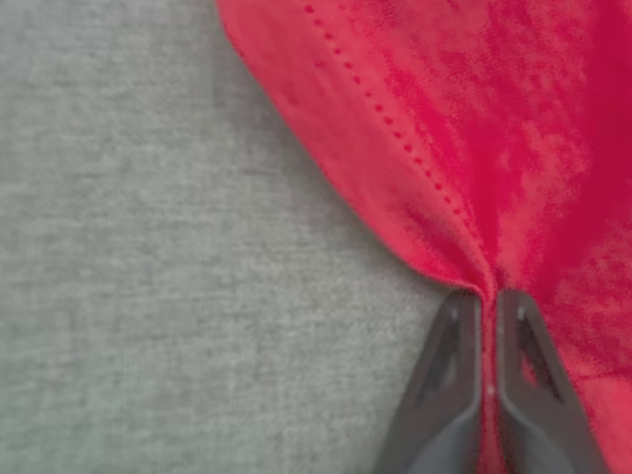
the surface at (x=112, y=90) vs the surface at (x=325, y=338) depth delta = 0.9 inches
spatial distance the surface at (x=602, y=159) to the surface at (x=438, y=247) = 1.1 inches
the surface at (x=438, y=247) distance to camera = 3.7 inches
